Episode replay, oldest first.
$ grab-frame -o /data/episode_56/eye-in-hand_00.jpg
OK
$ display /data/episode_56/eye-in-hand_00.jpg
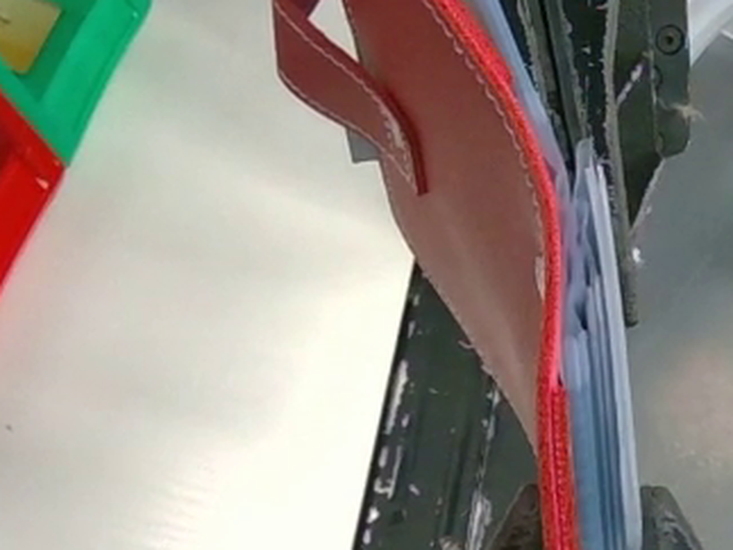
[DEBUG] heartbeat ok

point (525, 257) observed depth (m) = 0.137
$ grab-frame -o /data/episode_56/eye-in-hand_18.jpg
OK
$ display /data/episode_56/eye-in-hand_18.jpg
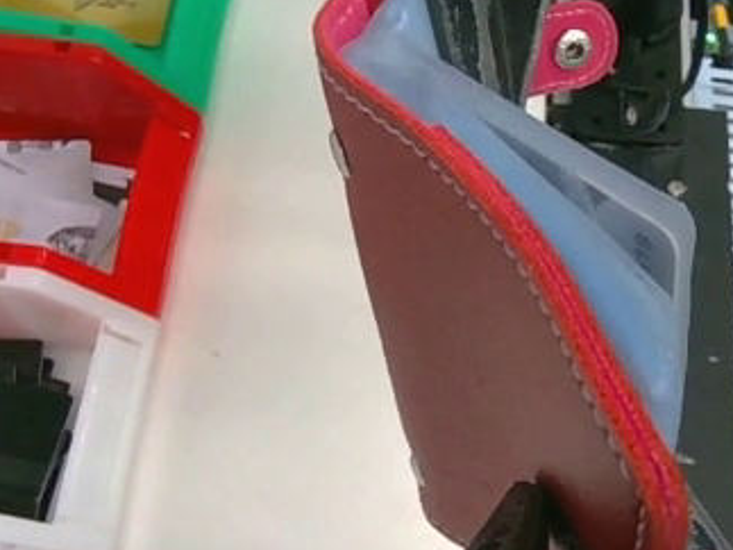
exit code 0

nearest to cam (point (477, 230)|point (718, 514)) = point (477, 230)
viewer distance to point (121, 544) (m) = 0.512
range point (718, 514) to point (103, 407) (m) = 0.314
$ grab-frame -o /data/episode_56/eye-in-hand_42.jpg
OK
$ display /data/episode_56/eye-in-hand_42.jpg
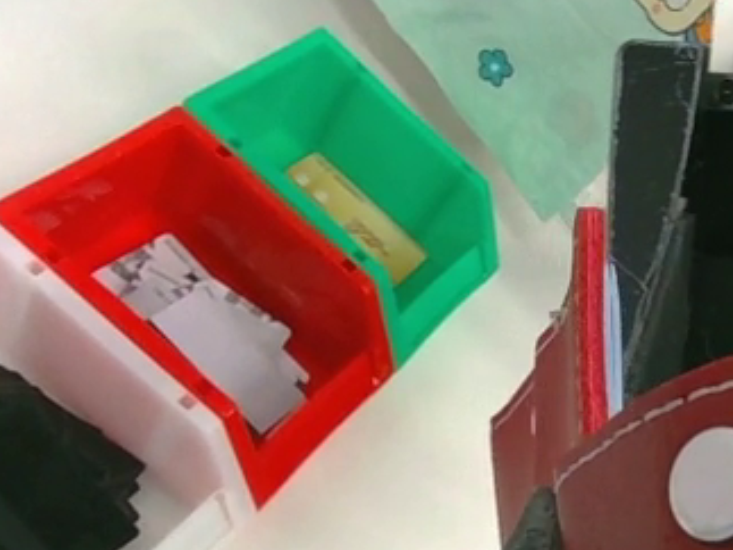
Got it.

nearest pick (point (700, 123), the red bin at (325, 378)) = point (700, 123)
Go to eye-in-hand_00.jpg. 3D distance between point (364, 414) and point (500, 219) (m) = 0.434
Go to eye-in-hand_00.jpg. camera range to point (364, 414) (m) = 0.567
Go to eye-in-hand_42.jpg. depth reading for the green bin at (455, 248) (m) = 0.660
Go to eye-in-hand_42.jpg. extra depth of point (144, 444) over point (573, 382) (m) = 0.372
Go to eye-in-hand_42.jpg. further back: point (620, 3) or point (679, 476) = point (620, 3)
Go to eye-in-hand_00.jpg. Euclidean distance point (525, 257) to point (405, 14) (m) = 0.039
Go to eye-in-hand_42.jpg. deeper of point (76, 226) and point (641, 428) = point (76, 226)
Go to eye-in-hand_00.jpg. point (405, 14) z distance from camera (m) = 0.147
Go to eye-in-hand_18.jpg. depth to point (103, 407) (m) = 0.500
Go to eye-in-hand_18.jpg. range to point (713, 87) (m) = 0.614
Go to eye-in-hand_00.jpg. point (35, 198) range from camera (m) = 0.528
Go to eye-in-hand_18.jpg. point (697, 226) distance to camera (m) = 0.571
